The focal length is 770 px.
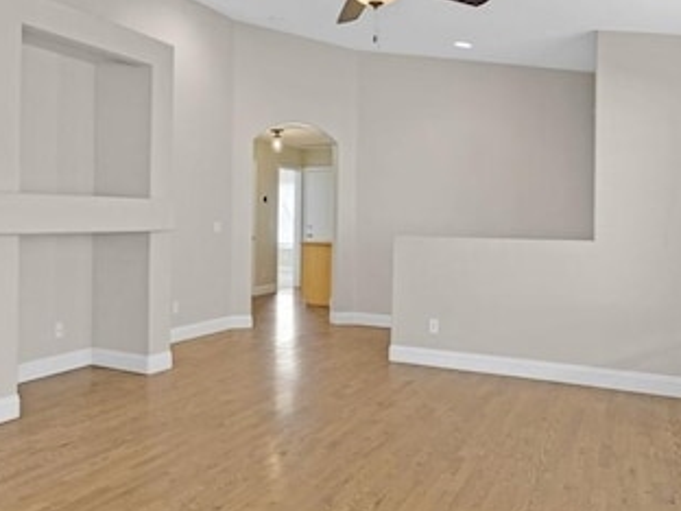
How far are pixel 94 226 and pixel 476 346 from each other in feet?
11.2

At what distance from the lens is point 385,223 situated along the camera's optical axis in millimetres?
9314

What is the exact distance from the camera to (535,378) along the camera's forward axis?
6.55 metres

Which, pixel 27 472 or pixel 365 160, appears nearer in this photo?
pixel 27 472

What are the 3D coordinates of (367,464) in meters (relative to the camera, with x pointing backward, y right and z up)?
(-4.18, 0.13, -1.10)

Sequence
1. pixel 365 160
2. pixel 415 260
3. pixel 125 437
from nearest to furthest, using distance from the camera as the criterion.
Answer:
pixel 125 437 < pixel 415 260 < pixel 365 160

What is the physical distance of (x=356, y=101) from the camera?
9282mm

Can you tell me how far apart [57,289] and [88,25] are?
2100 millimetres

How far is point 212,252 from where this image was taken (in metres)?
8.01

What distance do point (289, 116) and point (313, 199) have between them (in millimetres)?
4351

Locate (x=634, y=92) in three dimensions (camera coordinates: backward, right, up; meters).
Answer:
(-6.29, 2.30, 1.30)

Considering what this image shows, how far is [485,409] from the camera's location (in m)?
5.48

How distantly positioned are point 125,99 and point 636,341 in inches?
177

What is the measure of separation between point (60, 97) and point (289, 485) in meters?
3.67

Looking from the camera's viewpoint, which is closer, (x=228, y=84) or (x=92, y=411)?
(x=92, y=411)

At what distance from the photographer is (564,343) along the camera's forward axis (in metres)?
6.54

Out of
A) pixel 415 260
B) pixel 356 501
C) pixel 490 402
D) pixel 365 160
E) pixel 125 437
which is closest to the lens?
pixel 356 501

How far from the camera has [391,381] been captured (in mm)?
6228

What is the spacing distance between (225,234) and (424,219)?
2.47 meters

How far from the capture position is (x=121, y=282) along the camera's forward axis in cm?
614

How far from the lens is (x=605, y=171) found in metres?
6.38

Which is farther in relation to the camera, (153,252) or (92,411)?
(153,252)

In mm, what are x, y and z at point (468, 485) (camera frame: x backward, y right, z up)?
(-3936, 617, -1132)
